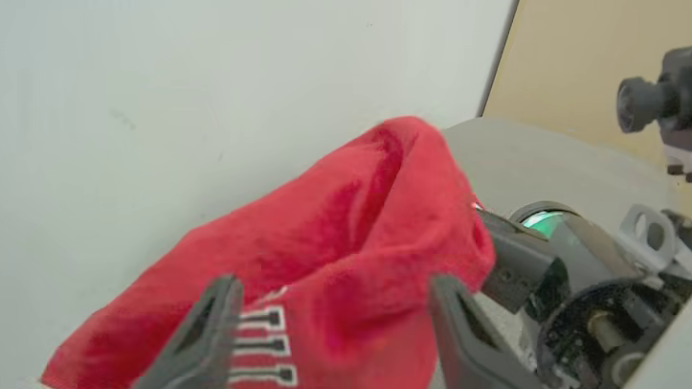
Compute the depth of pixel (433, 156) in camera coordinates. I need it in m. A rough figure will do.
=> 0.16 meters
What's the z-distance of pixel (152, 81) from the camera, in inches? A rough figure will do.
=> 23 inches
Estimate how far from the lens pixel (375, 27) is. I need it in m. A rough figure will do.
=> 0.98 meters
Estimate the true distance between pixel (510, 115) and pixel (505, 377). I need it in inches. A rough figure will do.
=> 67 inches
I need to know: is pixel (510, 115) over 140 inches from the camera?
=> No
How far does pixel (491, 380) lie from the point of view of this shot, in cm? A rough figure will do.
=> 7 centimeters
